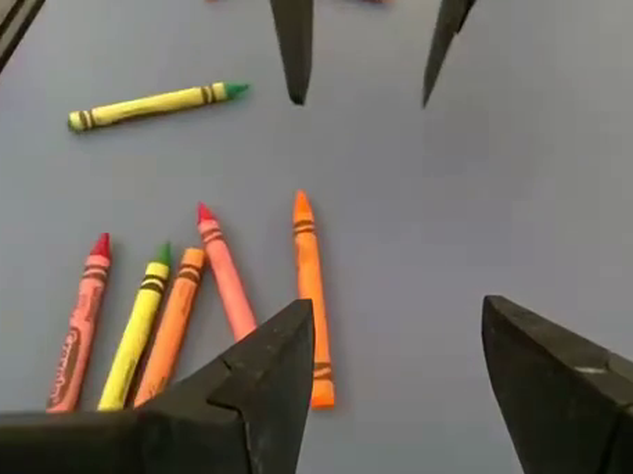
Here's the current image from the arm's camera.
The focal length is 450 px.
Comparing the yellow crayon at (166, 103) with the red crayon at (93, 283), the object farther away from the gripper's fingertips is the yellow crayon.
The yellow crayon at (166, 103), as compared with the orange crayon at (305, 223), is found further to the left in the image.
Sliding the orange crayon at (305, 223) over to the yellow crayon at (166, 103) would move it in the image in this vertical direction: up.
